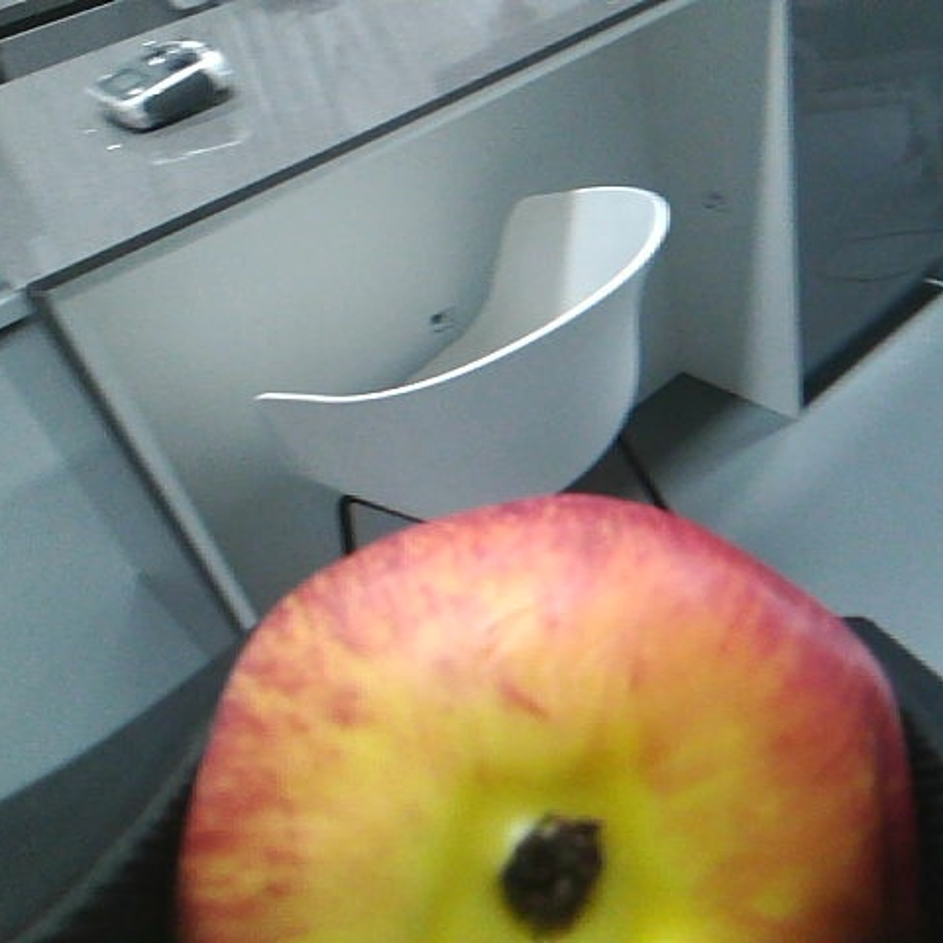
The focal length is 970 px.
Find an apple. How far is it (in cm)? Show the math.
Position in the image: (539, 718)
Edge pixels: (215, 719), (898, 719)
Size in pixels = 898 − 215 = 683 px
Actual size ≈ 6.2 cm
Distance from the camera = focal length × actual size ÷ size in pixels = 970 × 6.2 ÷ 683 = 8.8 cm
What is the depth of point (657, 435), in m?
2.063
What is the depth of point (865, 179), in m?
1.865
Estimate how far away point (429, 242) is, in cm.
157.4
